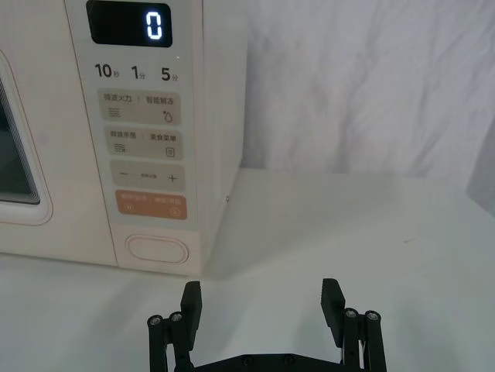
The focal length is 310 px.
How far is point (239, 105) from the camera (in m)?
0.413
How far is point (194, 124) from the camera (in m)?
0.211
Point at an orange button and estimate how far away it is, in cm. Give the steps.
Pixel: (162, 205)
Opposite edges: (117, 202), (187, 208)
Span in the image = sqrt((187 - 117)**2 + (208 - 202)**2) = 70 px
Actual span ~ 5.9 cm
Depth = focal length * actual span / span in the image = 310 * 5.9 / 70 = 26.1 cm
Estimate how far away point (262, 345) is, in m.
0.239
